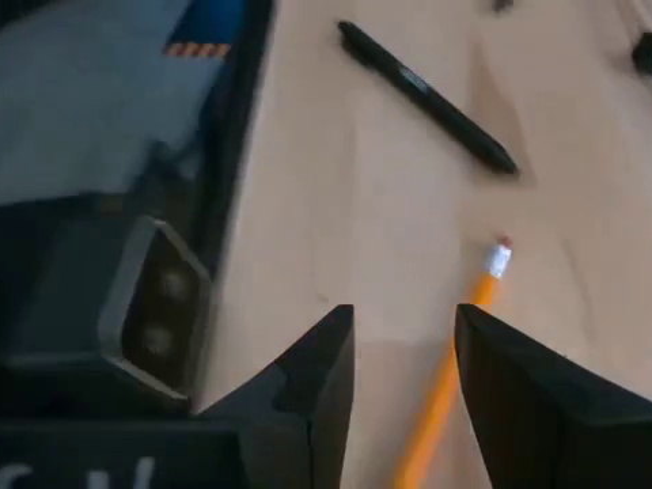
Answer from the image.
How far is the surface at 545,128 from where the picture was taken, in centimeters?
Approx. 19.9 centimeters
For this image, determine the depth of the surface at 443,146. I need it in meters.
Approx. 0.198 meters
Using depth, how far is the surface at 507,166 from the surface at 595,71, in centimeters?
Approx. 9.3 centimeters
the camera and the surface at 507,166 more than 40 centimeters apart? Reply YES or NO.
NO
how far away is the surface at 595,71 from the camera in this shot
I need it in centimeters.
Approx. 21.9 centimeters
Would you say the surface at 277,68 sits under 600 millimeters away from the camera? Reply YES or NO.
YES
